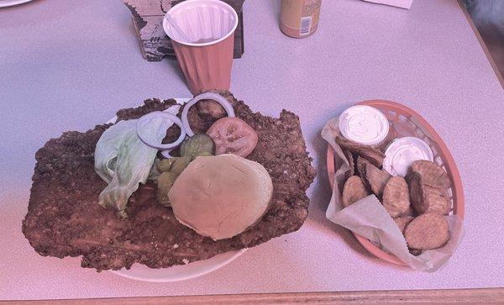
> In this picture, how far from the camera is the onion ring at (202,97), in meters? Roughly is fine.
0.60 m
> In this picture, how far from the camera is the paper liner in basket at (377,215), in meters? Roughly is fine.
0.56 m
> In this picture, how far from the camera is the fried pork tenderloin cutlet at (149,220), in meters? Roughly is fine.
0.55 m
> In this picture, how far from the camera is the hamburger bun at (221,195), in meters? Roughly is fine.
0.52 m
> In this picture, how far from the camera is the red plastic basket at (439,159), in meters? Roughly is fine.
0.63 m
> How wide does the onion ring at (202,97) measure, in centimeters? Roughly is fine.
5 cm
